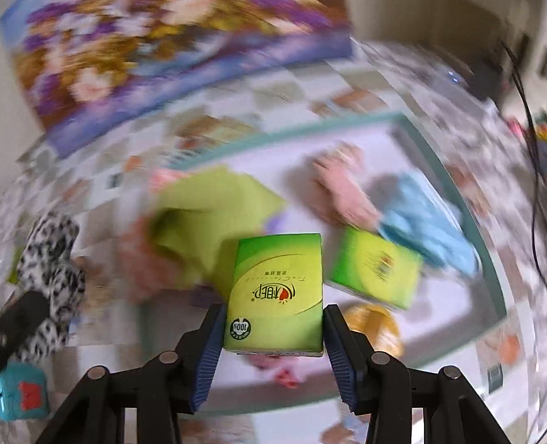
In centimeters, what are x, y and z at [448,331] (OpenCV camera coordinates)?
(14.8, 8.9, 15.9)

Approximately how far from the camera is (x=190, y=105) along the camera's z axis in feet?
1.137

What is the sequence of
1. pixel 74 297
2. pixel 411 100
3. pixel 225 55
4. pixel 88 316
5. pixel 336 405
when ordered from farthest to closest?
pixel 225 55
pixel 411 100
pixel 88 316
pixel 336 405
pixel 74 297

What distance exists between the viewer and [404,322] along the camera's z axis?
0.562 feet

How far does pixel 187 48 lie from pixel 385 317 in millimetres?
432

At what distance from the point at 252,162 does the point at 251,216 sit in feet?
0.341

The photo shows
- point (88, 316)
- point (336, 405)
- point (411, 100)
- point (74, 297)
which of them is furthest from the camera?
point (411, 100)

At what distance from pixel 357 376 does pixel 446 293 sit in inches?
6.39

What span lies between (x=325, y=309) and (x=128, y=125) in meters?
0.431

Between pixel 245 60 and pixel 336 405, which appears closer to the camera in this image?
pixel 336 405

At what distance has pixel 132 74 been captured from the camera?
12.44 inches

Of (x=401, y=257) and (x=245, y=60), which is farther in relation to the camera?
(x=245, y=60)

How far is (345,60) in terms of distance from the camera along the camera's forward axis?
1.157 ft

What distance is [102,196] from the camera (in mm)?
292

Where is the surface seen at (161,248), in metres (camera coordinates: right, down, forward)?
(-0.076, 0.017, 0.158)

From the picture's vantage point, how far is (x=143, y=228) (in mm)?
161

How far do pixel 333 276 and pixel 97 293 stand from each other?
0.252 meters

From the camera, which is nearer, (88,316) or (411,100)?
(88,316)

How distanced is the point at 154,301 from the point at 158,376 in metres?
0.166

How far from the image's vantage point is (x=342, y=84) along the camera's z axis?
12.45 inches

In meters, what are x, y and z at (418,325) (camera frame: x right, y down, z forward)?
(0.119, 0.082, 0.167)

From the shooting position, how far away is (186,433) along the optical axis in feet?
0.493

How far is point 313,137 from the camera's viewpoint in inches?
10.02
